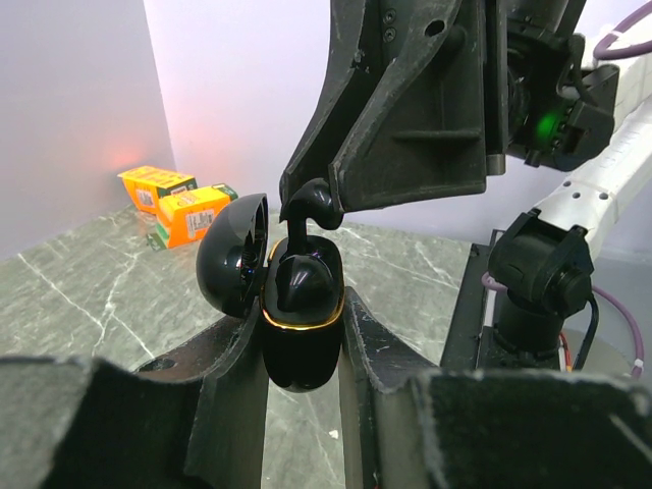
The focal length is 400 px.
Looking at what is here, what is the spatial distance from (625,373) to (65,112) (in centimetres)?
90.5

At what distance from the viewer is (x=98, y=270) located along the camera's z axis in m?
0.625

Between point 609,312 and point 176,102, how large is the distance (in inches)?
33.94

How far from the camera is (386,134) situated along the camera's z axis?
13.4 centimetres

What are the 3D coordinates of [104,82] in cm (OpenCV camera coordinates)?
(-41.8, -31.3, 74.8)

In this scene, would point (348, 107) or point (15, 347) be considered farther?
point (15, 347)

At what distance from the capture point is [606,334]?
18.53 inches

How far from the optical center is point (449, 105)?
0.161 meters

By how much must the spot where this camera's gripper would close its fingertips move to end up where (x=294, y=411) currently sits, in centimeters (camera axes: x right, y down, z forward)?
(-2.3, 14.2, 23.8)

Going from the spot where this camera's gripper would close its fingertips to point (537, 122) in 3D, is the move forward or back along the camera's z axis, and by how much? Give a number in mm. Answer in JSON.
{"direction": "forward", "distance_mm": 110}

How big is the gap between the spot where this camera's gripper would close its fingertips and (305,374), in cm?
4.4

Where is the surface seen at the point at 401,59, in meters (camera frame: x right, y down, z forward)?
(0.028, -0.068, 0.144)

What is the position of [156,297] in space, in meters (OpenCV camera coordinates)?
(-0.236, 0.071, 0.556)

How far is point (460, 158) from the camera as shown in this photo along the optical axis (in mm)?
162

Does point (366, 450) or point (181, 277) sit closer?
point (366, 450)

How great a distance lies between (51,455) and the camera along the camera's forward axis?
0.102 feet

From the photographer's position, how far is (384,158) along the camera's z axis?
133mm

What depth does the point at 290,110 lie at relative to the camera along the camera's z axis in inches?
29.60

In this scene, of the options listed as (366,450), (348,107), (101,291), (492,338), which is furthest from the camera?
(101,291)

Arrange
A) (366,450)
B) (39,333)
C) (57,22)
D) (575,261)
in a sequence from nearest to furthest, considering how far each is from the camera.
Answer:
(366,450) < (575,261) < (39,333) < (57,22)

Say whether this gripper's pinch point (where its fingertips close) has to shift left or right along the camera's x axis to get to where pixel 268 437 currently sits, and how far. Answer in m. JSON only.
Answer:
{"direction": "left", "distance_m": 0.046}

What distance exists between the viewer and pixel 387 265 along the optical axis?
24.36 inches

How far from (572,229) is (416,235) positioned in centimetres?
35.1

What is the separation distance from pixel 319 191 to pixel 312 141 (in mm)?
30

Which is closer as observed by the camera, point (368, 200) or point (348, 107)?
point (368, 200)

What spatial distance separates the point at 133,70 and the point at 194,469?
90.7 cm

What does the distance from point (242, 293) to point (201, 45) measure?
0.811 metres
